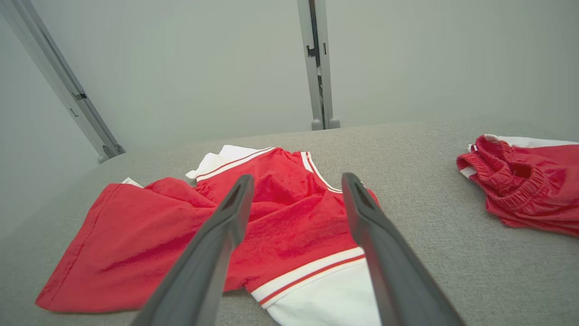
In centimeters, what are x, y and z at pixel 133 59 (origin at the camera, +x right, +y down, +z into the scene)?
(-60.0, -39.3, 83.8)

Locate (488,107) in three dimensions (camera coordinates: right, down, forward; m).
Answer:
(0.687, -0.189, 0.742)

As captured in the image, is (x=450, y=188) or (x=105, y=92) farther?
(x=105, y=92)

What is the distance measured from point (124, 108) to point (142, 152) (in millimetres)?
548

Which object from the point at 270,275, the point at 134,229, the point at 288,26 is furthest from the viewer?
the point at 288,26

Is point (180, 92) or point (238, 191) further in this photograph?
point (180, 92)

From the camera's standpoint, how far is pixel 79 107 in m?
0.902

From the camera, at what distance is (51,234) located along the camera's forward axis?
0.370 m

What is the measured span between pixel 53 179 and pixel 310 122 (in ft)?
3.195

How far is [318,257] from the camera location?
0.766 ft

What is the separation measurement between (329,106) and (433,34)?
15.12 inches

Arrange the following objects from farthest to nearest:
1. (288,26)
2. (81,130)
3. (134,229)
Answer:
1. (81,130)
2. (288,26)
3. (134,229)

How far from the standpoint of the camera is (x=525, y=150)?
0.286m

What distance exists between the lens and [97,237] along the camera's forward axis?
0.995ft

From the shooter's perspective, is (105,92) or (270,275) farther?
(105,92)

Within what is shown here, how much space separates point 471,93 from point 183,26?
1006mm

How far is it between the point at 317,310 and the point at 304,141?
331mm

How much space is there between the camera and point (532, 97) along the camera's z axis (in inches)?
27.39

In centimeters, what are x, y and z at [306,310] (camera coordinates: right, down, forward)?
(1.5, 13.2, 19.5)

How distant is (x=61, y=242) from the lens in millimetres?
350

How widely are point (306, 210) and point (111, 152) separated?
1.161m

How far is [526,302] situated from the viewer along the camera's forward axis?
0.181 m

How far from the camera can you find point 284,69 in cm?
79.2
